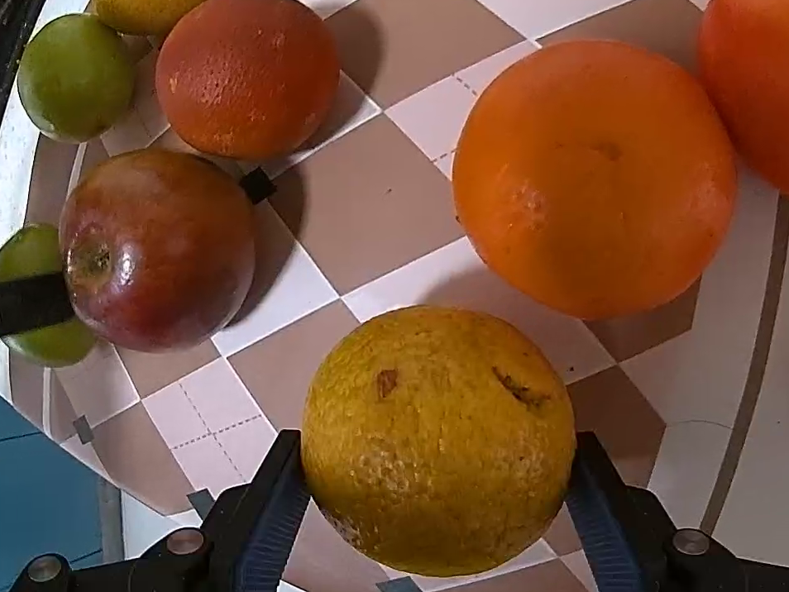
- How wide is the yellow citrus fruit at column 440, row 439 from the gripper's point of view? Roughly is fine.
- 55 millimeters
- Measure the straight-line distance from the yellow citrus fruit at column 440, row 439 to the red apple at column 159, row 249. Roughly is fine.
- 88 millimeters
